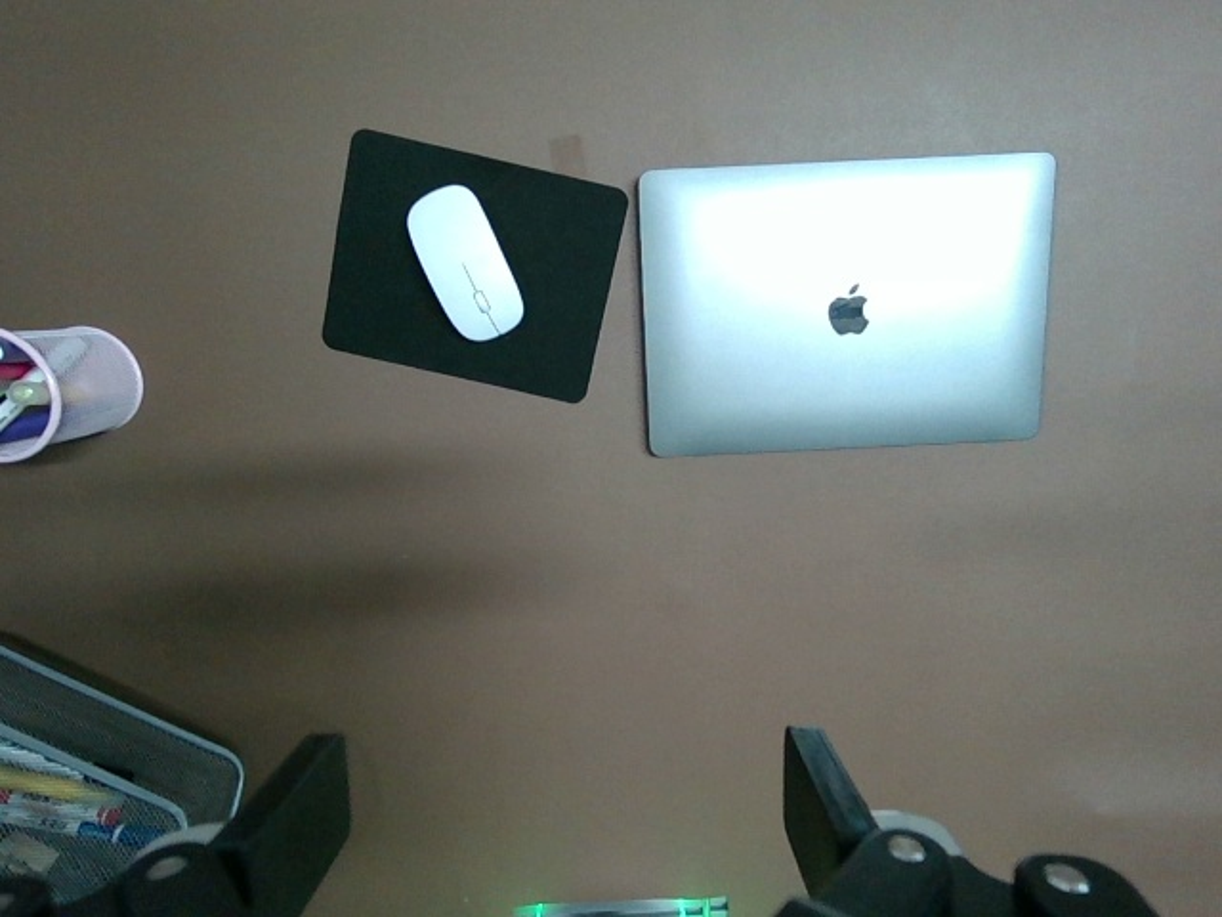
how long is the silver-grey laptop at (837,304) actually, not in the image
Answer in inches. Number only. 11.9
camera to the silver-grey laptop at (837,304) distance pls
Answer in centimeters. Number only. 55.2
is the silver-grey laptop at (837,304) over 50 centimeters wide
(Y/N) N
